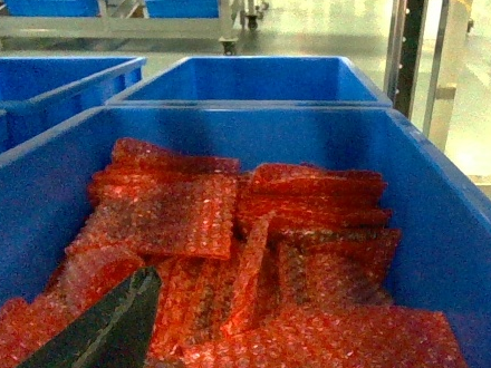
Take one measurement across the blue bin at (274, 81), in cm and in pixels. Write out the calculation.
Real span ≈ 34.1 cm
Opposite edges: (145, 80), (372, 82)
Span in pixels = √((372 - 145)² + (82 - 80)²) = 227 px
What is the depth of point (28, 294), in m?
0.343
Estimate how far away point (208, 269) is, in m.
0.355
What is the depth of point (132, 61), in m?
0.872
